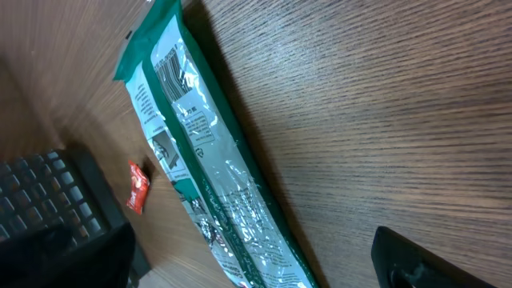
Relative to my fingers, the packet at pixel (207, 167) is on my left.
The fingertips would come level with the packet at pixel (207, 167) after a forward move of 11 centimetres.
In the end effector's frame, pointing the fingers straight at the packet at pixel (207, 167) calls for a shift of 4 centimetres to the left and 3 centimetres down.
